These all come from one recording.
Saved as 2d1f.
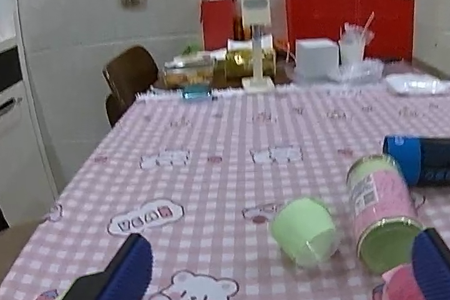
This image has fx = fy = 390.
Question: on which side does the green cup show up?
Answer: right

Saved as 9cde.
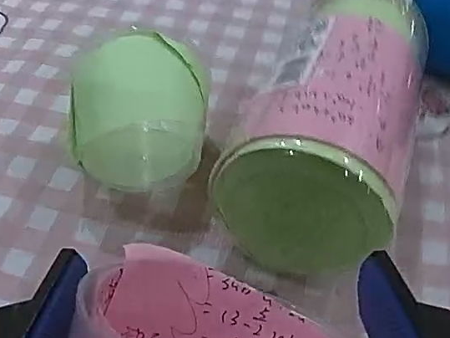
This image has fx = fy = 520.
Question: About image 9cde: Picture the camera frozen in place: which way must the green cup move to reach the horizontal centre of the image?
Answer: right

